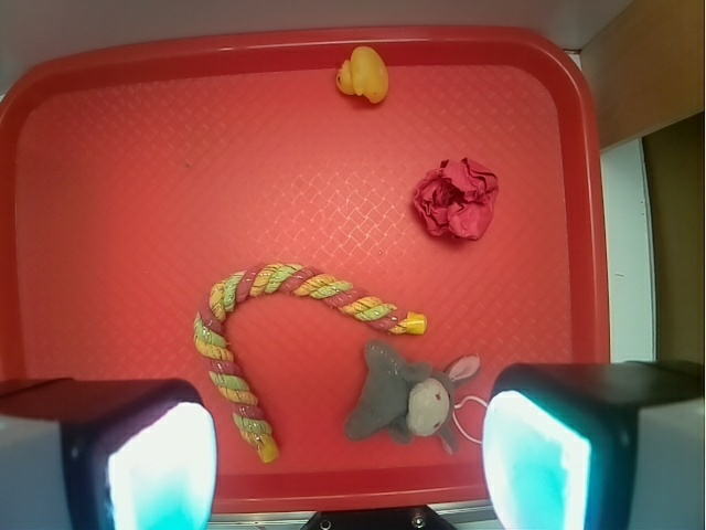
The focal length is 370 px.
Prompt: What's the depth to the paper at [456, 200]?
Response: Its depth is about 20.4 centimeters.

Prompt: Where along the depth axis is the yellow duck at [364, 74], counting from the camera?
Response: Looks like 20.3 centimeters.

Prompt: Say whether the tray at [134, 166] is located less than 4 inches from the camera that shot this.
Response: No.

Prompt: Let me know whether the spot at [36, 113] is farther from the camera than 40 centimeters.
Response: No.

